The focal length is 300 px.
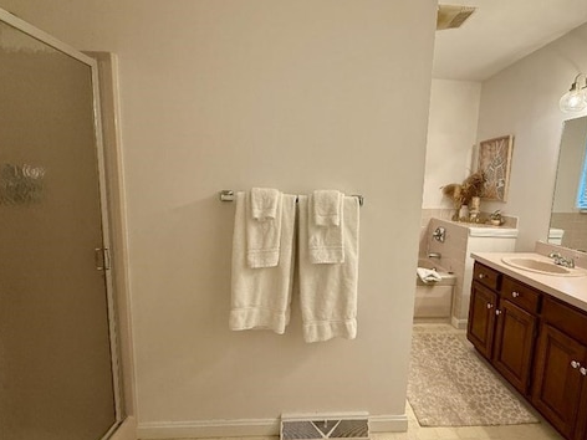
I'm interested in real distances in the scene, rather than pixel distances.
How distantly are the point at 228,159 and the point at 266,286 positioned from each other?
0.62 m

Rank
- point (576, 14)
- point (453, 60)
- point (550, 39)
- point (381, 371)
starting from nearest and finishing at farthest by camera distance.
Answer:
point (381, 371)
point (576, 14)
point (550, 39)
point (453, 60)

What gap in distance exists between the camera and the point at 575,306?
132 centimetres

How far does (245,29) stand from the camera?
4.64 ft

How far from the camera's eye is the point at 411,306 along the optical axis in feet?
4.93

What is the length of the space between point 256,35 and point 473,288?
7.46 feet

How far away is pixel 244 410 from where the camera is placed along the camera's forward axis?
1.62 m

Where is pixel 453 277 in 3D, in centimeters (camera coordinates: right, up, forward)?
(157, -57, 274)

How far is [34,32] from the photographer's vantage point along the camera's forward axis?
1.22 meters

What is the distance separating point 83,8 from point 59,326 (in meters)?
1.34

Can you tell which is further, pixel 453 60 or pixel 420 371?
pixel 453 60

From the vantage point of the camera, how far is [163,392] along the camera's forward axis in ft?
5.37

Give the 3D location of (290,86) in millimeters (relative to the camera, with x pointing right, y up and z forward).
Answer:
(4, 607, 1416)

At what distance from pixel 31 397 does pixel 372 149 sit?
164 centimetres

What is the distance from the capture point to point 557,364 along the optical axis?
1409mm

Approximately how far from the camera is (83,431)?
4.70ft

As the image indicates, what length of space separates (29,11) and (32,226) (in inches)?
38.6

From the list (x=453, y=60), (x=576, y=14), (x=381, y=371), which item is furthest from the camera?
(x=453, y=60)

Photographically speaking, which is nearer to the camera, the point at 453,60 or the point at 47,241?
the point at 47,241

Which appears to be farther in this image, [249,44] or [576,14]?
[576,14]

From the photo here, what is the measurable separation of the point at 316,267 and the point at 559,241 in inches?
81.2

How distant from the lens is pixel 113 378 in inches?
63.6

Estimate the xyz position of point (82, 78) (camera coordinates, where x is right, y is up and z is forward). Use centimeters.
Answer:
(-86, 59, 143)
